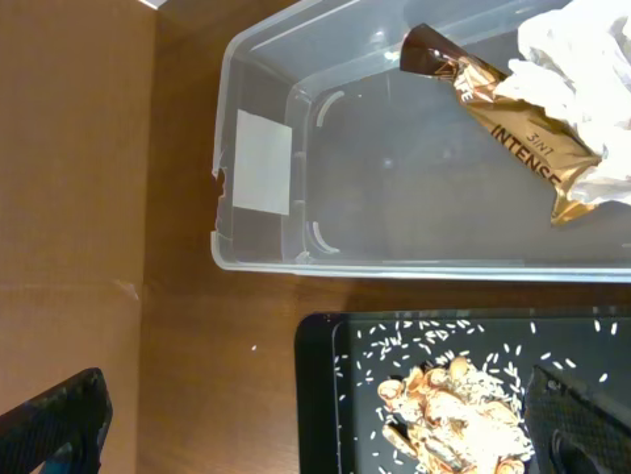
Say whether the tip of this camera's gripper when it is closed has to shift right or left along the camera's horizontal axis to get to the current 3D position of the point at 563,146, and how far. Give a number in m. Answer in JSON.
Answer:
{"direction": "right", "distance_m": 0.146}

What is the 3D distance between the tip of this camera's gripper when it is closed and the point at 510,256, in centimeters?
23.1

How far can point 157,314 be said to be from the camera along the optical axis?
562 millimetres

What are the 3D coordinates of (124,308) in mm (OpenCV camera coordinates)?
(-255, 95, 570)

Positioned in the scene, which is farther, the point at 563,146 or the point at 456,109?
the point at 456,109

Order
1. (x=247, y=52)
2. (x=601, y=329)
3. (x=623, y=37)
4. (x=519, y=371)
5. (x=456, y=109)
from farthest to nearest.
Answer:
(x=247, y=52)
(x=456, y=109)
(x=519, y=371)
(x=601, y=329)
(x=623, y=37)

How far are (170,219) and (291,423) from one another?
0.30m

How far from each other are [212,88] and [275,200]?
23.7 cm

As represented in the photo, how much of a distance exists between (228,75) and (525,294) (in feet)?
0.90

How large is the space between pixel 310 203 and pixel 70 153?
338mm

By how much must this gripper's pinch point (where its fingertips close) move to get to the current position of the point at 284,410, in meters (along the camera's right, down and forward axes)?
(-0.030, 0.132, 0.313)

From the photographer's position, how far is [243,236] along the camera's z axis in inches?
13.54

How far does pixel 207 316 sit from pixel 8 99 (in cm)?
33.7

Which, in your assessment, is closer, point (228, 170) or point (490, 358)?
point (490, 358)

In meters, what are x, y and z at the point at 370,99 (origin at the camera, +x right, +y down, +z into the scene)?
(0.047, -0.119, 0.369)

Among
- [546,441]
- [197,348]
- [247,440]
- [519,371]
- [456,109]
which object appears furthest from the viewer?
[197,348]

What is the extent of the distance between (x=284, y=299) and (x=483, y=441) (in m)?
0.21

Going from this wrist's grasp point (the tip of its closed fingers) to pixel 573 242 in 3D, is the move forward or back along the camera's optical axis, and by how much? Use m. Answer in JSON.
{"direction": "forward", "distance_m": 0.166}

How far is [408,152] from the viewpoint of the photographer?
13.41 inches

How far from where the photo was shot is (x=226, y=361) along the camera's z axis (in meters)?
0.47

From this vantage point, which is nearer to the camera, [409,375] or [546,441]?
[546,441]

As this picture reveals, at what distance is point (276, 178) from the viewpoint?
0.38 meters

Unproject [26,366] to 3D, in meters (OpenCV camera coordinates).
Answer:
(-0.327, 0.147, 0.482)

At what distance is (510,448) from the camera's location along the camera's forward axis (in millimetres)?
273

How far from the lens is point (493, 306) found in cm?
29.4

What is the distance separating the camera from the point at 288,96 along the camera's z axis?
1.310 ft

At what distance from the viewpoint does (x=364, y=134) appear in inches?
14.51
